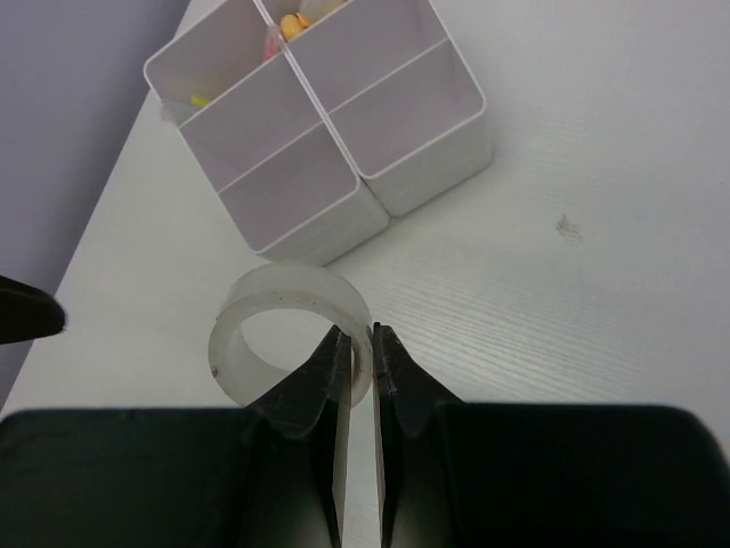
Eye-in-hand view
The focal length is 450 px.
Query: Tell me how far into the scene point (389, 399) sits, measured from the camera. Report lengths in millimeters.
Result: It's 84 mm away.
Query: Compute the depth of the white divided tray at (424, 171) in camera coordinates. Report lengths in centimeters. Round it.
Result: Roughly 32 cm.
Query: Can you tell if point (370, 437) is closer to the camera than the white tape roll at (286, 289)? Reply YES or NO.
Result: NO.
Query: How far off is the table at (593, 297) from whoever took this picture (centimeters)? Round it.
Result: The table at (593, 297) sits about 30 cm away.
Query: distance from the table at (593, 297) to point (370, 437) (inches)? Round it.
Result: roughly 7 in
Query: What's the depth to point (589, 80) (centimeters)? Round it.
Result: About 34 cm.
